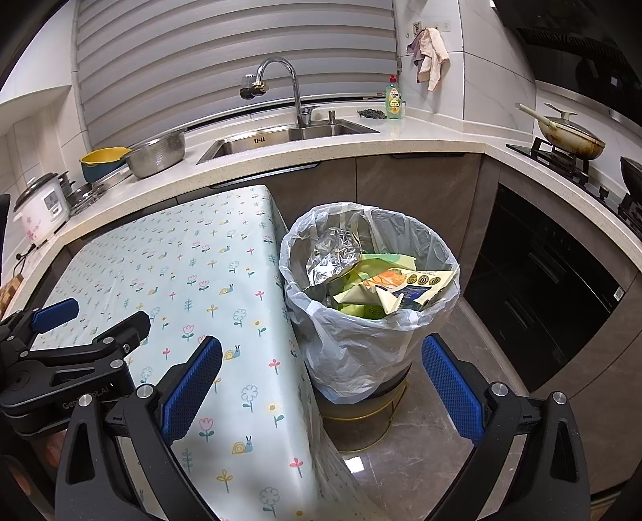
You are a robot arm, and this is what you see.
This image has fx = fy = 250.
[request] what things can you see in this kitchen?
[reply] there's a sink with a faucet, a trash bin, a table with a patterned cloth, a stove with a pan, an oven, some bowls, a dish soap bottle and black gripper parts with blue pads.
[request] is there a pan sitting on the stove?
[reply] yes, there's a pan with a lid on the stove.
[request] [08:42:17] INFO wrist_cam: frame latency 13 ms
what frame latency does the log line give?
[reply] 13 ms
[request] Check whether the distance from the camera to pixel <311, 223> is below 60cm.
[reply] Yes.
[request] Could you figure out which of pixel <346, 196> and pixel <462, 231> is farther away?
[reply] Pixel <462, 231>.
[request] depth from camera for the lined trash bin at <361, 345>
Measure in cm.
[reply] 26.5cm.
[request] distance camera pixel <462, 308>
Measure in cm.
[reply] 107.6cm.
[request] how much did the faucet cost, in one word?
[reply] unknown
